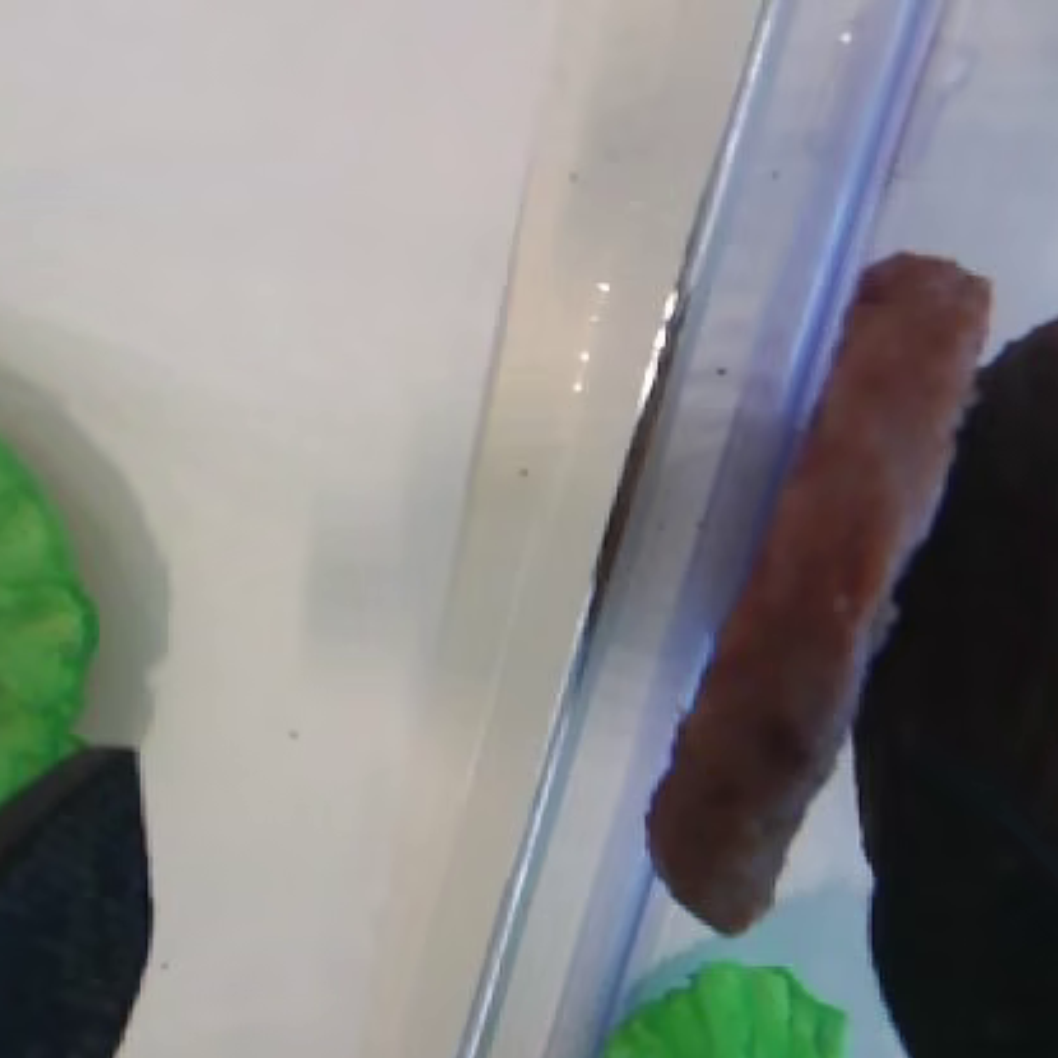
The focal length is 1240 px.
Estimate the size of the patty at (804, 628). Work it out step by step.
Real size ≈ 8.1 cm
Opposite edges: (690, 910), (953, 262)
Size in the image = √((953 - 690)² + (910 - 262)²) = 699 px
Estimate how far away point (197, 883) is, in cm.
23.6
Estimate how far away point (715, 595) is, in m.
0.22
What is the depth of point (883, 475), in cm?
12.6
